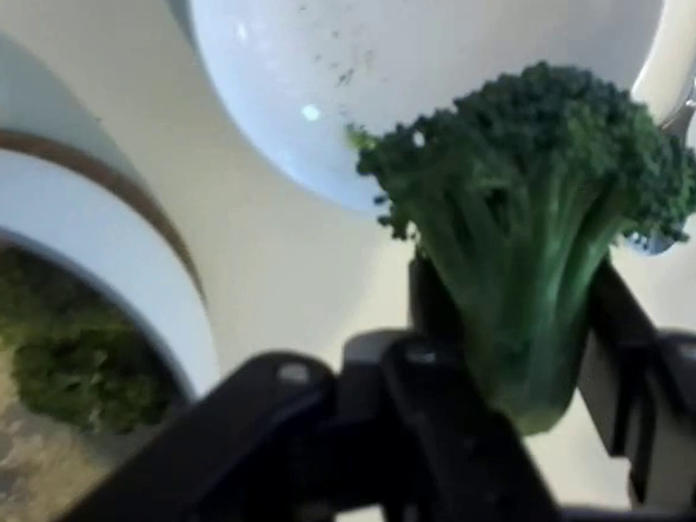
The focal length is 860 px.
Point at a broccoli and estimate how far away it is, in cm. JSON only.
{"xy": [532, 173], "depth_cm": 14.0}
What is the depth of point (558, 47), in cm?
36.5
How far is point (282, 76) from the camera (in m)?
0.352
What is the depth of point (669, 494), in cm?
11.8
